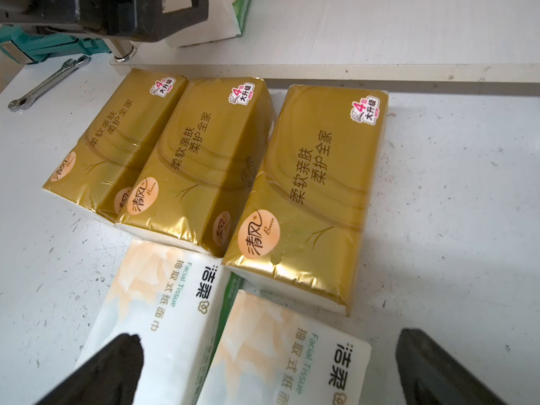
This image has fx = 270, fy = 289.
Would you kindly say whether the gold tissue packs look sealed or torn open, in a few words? They look sealed.
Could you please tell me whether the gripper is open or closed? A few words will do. It is open.
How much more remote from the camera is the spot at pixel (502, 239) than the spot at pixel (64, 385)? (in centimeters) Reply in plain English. Seen from the camera, the spot at pixel (502, 239) lies further off than the spot at pixel (64, 385) by about 14.5 centimeters.
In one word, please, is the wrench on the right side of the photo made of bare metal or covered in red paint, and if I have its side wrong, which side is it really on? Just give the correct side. Left
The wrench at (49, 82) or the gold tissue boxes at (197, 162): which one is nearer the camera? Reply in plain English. Comparing the wrench at (49, 82) with the gold tissue boxes at (197, 162), the nearer to the camera is the gold tissue boxes.
